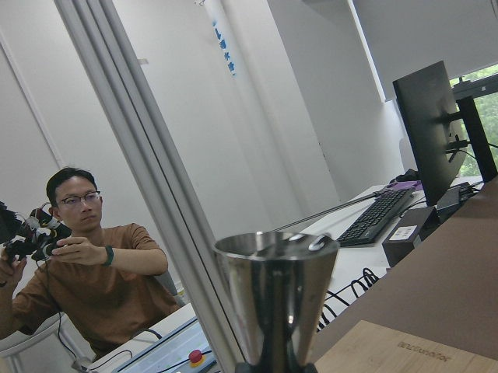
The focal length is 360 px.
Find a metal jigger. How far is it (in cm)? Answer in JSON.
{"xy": [275, 272], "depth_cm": 11.3}
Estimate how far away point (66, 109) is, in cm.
216.1
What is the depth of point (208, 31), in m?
2.863
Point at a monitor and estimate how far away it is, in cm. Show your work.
Location: (429, 113)
Edge pixels: (423, 68), (457, 174)
Span in pixels = √((457 − 423)² + (174 − 68)²) = 111 px
True span ≈ 31.8 cm
Distance = focal length × true span ÷ span in pixels = 360 × 31.8 ÷ 111 = 103.1 cm
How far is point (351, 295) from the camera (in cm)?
81.8
